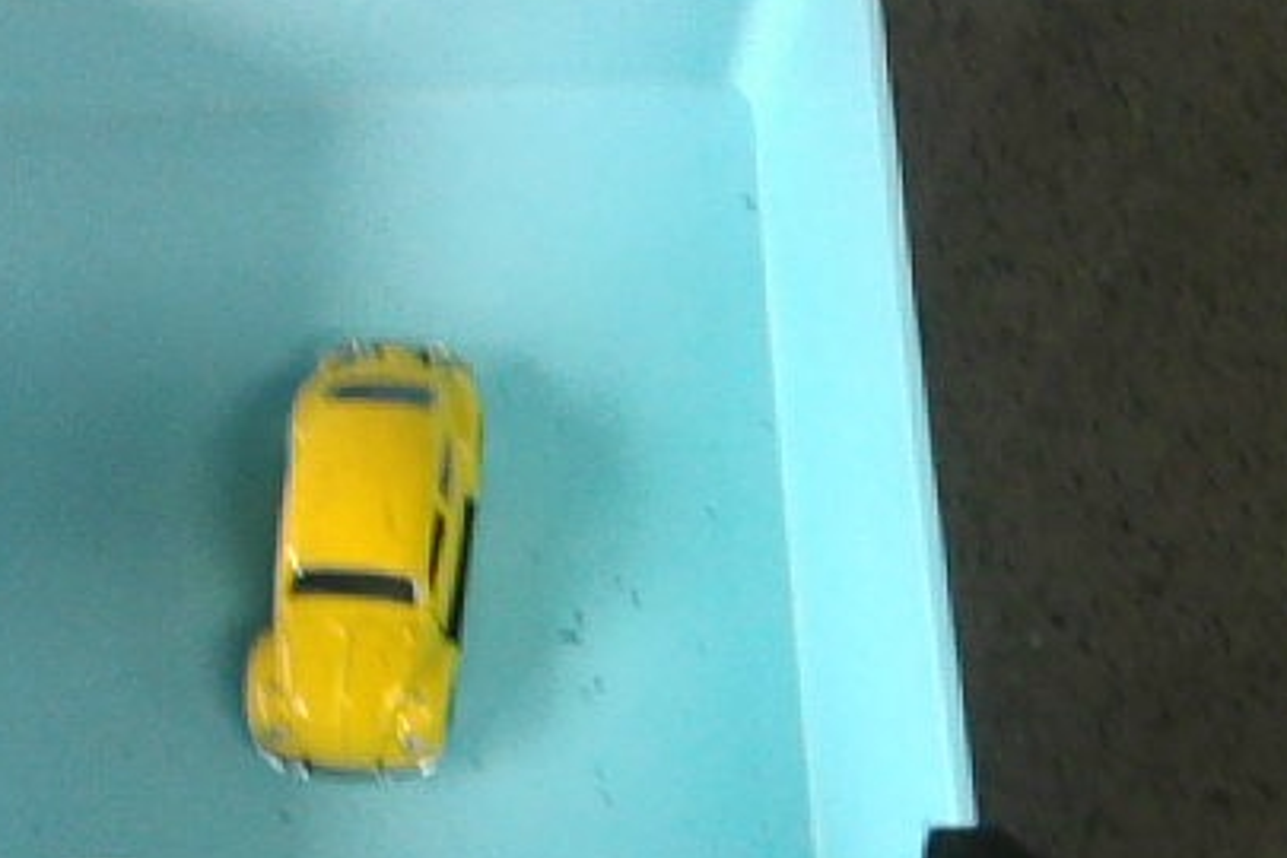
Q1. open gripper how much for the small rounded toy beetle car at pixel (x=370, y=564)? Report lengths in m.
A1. 0.042

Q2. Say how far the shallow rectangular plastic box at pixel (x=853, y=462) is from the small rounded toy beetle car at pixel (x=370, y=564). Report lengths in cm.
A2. 10.8

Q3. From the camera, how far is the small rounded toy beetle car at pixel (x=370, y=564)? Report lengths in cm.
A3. 34.3

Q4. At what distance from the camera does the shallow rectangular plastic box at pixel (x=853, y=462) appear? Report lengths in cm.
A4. 33.8

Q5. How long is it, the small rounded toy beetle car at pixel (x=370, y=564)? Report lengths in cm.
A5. 10.2

